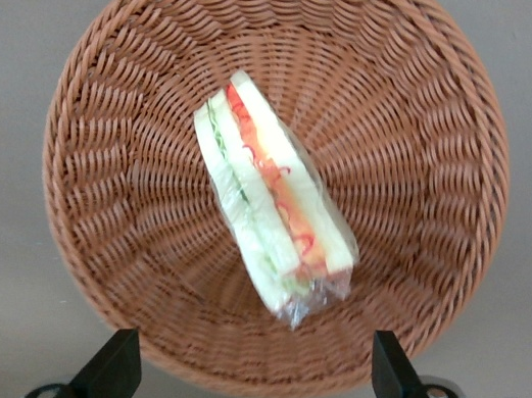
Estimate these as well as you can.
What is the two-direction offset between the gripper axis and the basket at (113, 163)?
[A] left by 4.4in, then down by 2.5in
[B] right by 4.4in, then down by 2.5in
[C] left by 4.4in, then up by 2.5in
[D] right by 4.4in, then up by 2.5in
C
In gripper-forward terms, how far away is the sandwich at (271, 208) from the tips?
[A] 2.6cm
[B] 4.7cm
B
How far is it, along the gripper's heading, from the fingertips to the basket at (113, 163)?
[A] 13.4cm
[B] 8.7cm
A
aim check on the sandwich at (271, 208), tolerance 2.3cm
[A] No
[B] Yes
A
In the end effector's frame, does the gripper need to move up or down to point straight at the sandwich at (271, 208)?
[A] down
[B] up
B
